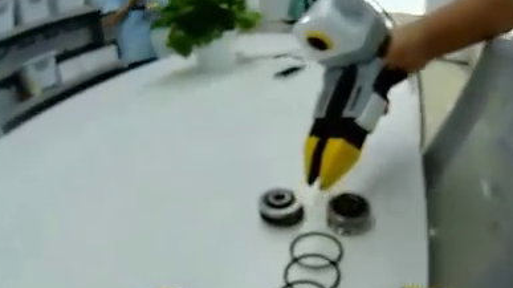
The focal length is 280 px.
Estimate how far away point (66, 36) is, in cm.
190.7
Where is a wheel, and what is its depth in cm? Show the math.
Pixel: (280, 206)
Edges: (259, 207), (302, 207)
Apparent size = 302 − 259 = 43 px
Physical size ≈ 4.0 cm
Depth = focal length × physical size / apparent size = 280 × 4.0 / 43 = 26.0 cm
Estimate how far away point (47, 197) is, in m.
0.31
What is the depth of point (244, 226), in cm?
26.1
